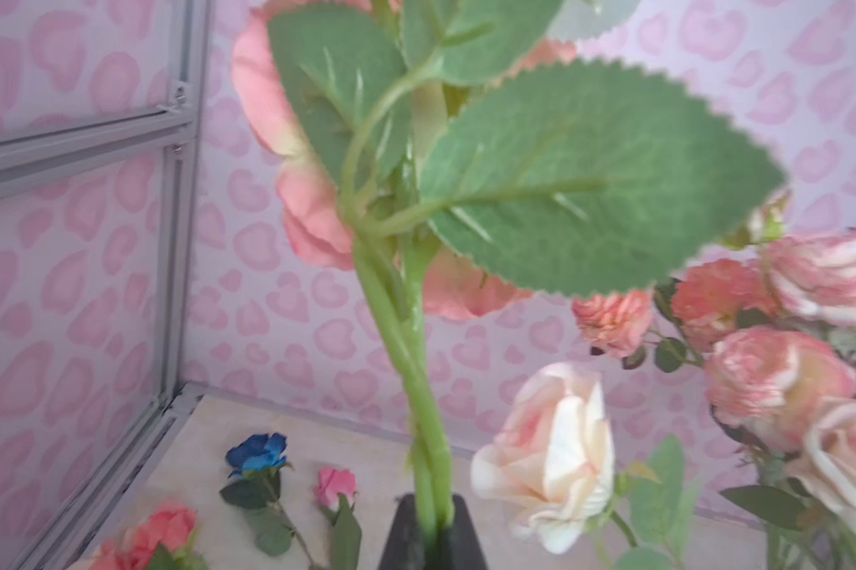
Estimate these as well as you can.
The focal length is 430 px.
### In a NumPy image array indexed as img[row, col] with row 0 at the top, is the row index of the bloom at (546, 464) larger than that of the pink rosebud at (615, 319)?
Yes.

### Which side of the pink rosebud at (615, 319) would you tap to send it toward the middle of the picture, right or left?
Right.

